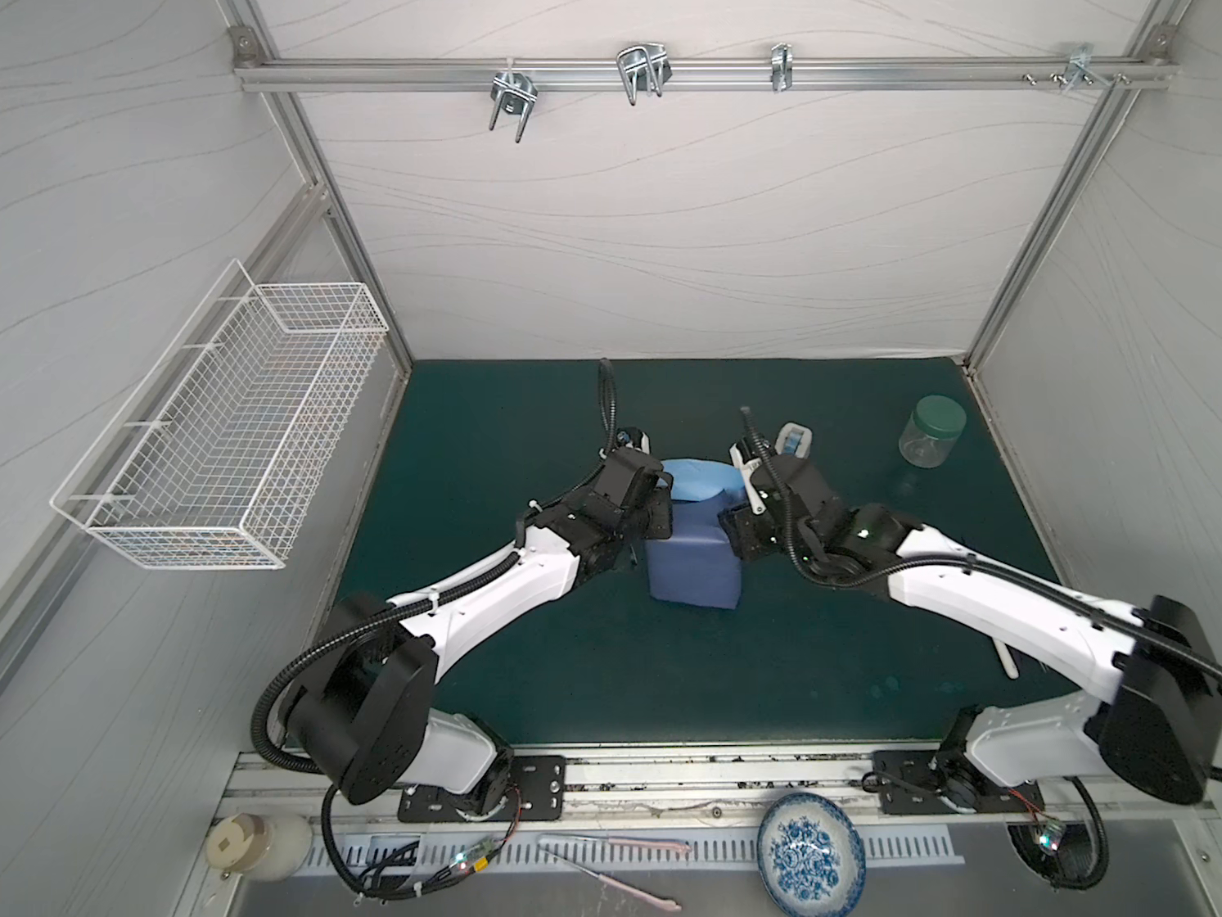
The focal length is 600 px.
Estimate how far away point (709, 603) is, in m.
0.898
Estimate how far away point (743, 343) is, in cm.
122.9
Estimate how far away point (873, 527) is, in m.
0.581
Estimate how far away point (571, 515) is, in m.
0.638
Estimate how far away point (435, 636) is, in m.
0.454
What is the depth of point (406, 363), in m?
1.249
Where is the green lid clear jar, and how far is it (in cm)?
(930, 438), 102.7 cm
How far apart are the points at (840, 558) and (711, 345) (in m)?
0.721
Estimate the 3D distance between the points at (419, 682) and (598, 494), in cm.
28.6
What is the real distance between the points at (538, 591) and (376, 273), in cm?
80.6
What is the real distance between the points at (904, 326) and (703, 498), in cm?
62.0
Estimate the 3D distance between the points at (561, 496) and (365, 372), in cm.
32.0
